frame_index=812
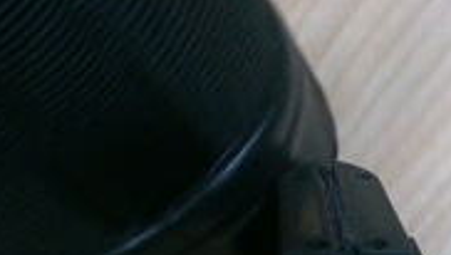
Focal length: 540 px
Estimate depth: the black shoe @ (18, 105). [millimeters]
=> 91
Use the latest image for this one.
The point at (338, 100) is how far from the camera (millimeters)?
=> 150
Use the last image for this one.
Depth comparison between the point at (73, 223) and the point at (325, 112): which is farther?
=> point at (325, 112)
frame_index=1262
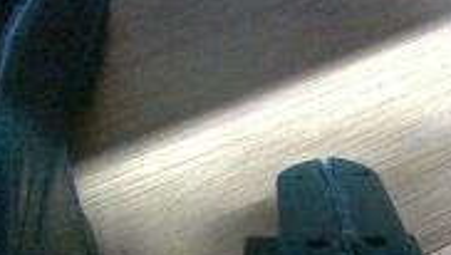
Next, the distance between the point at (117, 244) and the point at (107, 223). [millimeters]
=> 6
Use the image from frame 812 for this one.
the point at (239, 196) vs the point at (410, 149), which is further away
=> point at (410, 149)
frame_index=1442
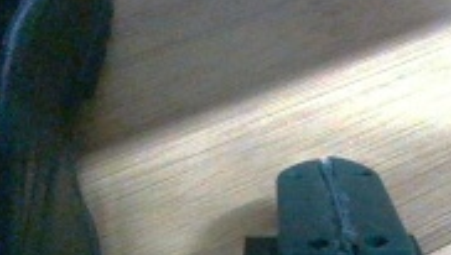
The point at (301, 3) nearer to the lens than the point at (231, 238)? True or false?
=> False
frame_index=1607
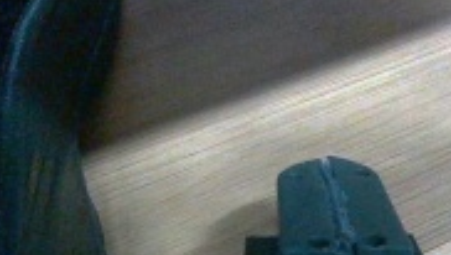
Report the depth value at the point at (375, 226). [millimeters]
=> 77
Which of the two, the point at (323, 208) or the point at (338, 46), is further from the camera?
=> point at (338, 46)
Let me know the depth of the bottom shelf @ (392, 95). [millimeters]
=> 135
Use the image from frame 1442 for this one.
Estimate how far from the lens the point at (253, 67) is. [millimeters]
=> 146
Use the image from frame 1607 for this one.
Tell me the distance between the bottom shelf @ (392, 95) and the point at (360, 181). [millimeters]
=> 54
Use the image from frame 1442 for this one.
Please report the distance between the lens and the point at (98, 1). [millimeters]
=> 153
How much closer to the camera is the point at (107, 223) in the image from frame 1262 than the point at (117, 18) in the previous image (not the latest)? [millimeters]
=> 43
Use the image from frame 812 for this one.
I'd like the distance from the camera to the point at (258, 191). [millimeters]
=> 95
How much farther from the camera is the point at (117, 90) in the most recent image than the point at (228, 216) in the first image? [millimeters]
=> 55
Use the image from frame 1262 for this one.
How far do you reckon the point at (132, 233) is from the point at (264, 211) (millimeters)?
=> 29
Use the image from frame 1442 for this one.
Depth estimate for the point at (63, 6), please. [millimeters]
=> 118
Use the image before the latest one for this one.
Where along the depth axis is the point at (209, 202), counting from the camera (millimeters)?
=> 121
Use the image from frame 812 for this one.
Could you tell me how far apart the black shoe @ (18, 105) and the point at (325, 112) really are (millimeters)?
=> 78
